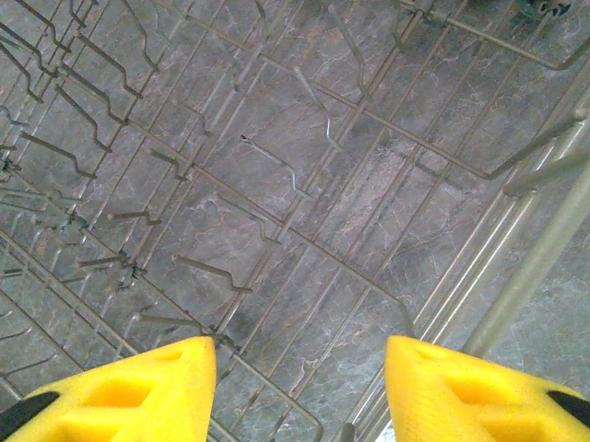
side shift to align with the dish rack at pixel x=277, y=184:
Left by 0.020m.
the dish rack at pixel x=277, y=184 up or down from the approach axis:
Down.
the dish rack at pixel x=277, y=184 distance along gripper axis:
0.238m.
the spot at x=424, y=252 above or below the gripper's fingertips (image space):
Above.
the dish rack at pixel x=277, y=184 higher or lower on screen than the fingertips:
Higher.
